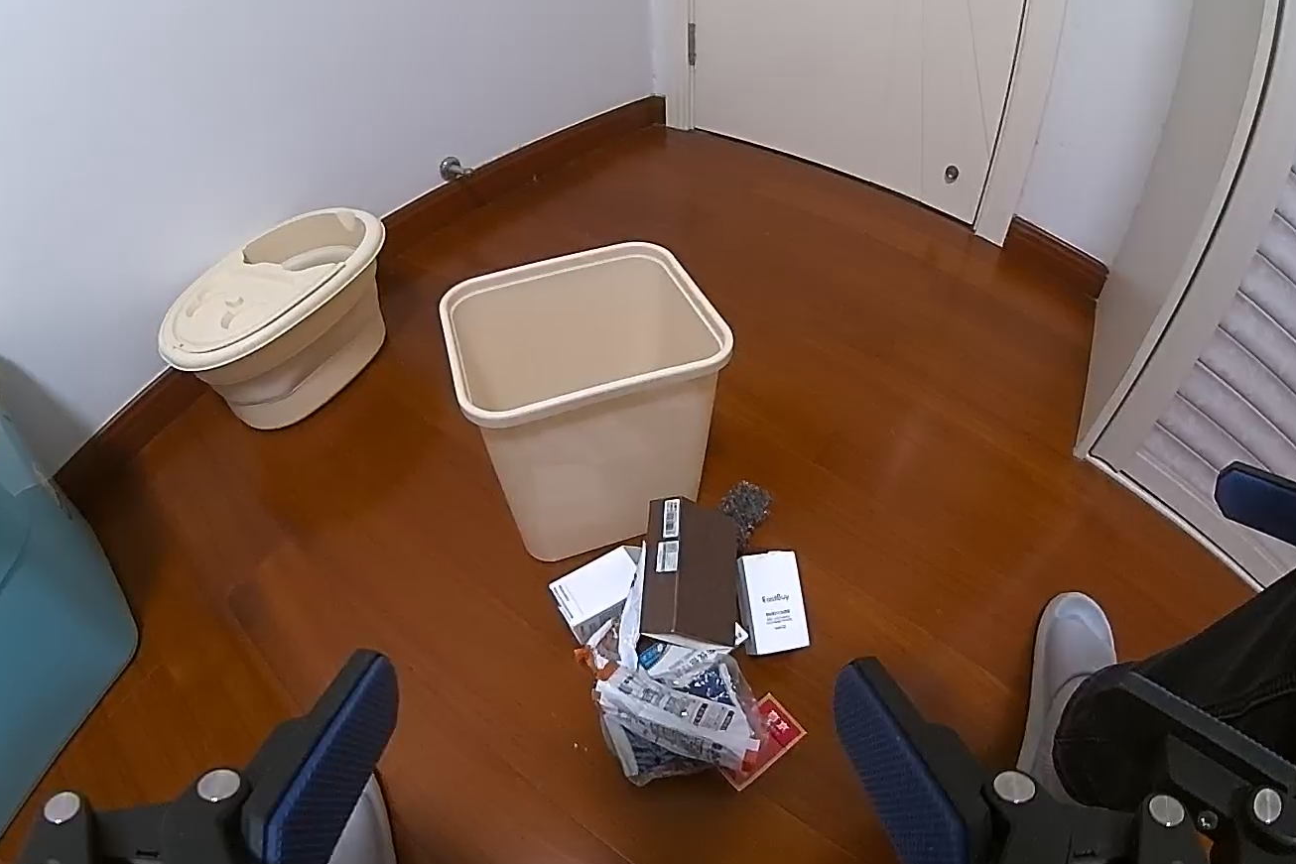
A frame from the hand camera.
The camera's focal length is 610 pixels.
Longest visible extent of the white box located at column 772, row 603 in inches?
about 3.8 inches
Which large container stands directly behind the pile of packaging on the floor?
An open beige bin.
I'm wondering how far the white box located at column 772, row 603 is from the brown box located at column 688, row 573. (Unit: inches)
about 3.5 inches
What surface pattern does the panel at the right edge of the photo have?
It has a louvered pattern of parallel slanted slats.
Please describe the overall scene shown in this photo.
The photo shows a room with a reddish-brown wooden floor, pale walls and a closed light-coloured door. A pile of boxes and plastic packaging lies on the floor near an open beige bin, with a beige lidded tub by the wall and a blue-green object at the left edge. Dark gripper jaws with blue pads and a person's light-coloured shoes are visible in the foreground.
